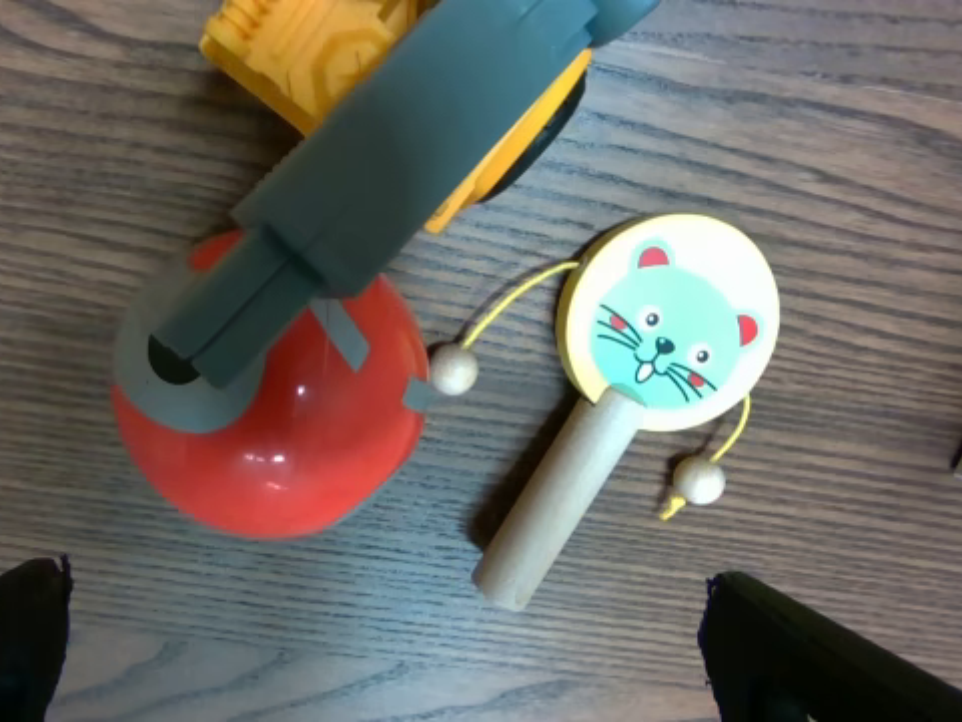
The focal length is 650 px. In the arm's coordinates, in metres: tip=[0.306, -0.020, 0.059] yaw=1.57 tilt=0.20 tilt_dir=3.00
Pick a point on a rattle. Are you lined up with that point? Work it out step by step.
Rattle: at (670, 299)
Spot straight below the gripper: (380, 428)
Error right in the picture ≈ 0.065 m
Error up in the picture ≈ 0.034 m
Picture right, in the arm's axes = (cos(yaw), sin(yaw)) = (cos(1.57), sin(1.57)) = (0.001, 1.000)
Picture up, in the arm's axes = (-sin(yaw), cos(yaw)) = (-1.000, 0.001)
Move = error right * picture right + error up * picture up = 0.065 * (0.001, 1.000) + 0.034 * (-1.000, 0.001) = (-0.034, 0.065) m
Target = tip + move = (0.306, -0.020) + (-0.034, 0.065) = (0.272, 0.045) m
Length of the move = sqrt((-0.034)^2 + 0.065^2) = 0.073 m
Lined up (within 0.02 m)? 0.073 >= 0.02, so no
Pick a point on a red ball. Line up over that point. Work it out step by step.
Red ball: at (269, 478)
Spot straight below the gripper: (380, 428)
Error right in the picture ≈ -0.018 m
Error up in the picture ≈ 0.013 m (measured parallel to the ground, though from here the point appears below the landing spot)
Picture right, in the arm's axes = (cos(yaw), sin(yaw)) = (cos(1.57), sin(1.57)) = (0.001, 1.000)
Picture up, in the arm's axes = (-sin(yaw), cos(yaw)) = (-1.000, 0.001)
Move = error right * picture right + error up * picture up = -0.018 * (0.001, 1.000) + 0.013 * (-1.000, 0.001) = (-0.013, -0.018) m
Target = tip + move = (0.306, -0.020) + (-0.013, -0.018) = (0.293, -0.038) m
Length of the move = sqrt((-0.013)^2 + (-0.018)^2) = 0.022 m
Already lined up (within 0.02 m)? 0.022 >= 0.02, so no
